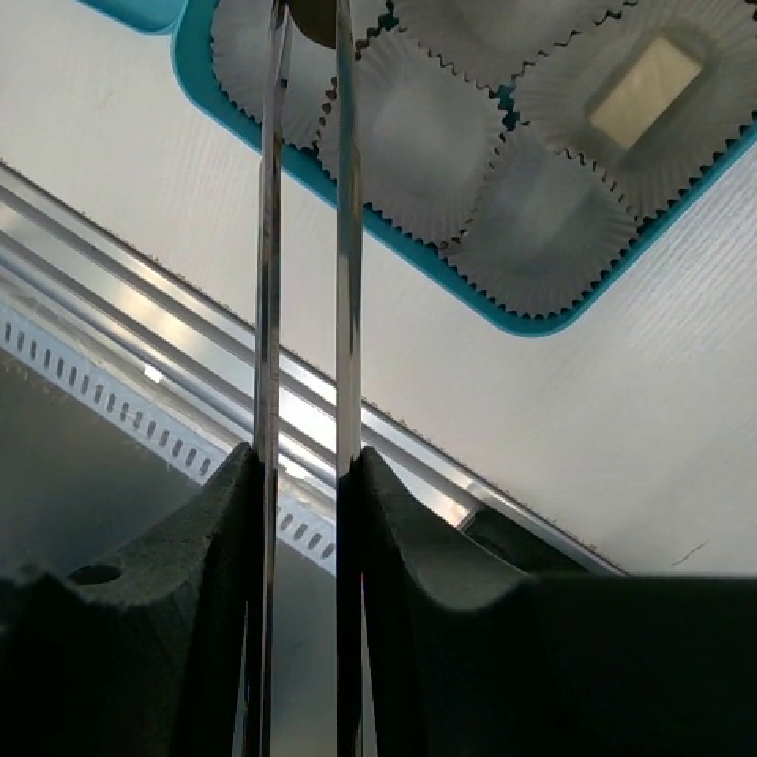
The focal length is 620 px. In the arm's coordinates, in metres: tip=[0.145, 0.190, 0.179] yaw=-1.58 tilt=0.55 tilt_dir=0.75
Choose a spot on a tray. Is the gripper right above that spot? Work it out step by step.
Tray: at (193, 30)
Spot straight below the gripper: (453, 262)
Error right in the image ~ -0.101 m
Error up in the image ~ 0.094 m
Image right, in the arm's axes = (cos(yaw), sin(yaw)) = (cos(-1.58), sin(-1.58)) = (-0.009, -1.000)
Image up, in the arm's axes = (-sin(yaw), cos(yaw)) = (1.000, -0.009)
Move = error right * image right + error up * image up = -0.101 * (-0.009, -1.000) + 0.094 * (1.000, -0.009) = (0.095, 0.100) m
New position = tip + move = (0.145, 0.190) + (0.095, 0.100) = (0.240, 0.290) m
Length of the move = sqrt(0.095**2 + 0.100**2) = 0.138 m
Lined up (within 0.02 m)? 0.138 >= 0.02, so no
